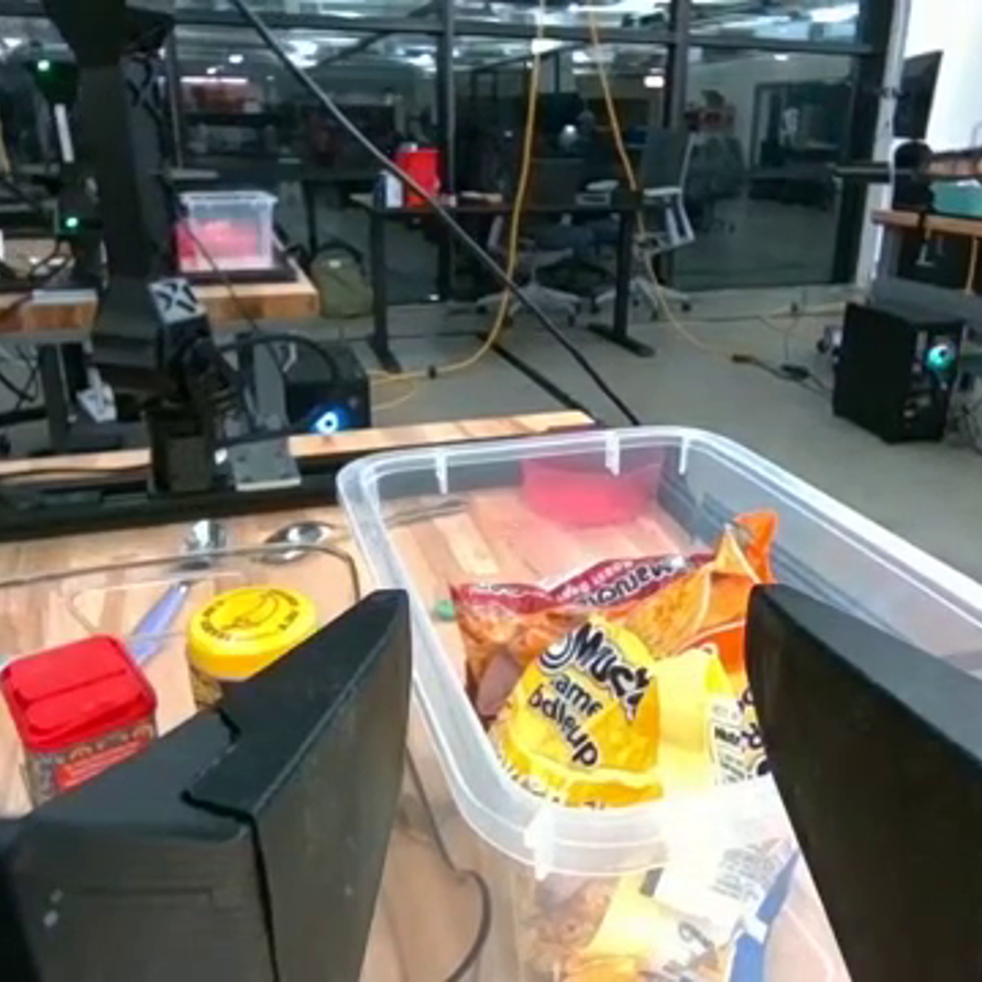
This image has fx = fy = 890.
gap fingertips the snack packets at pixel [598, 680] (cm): 17.0
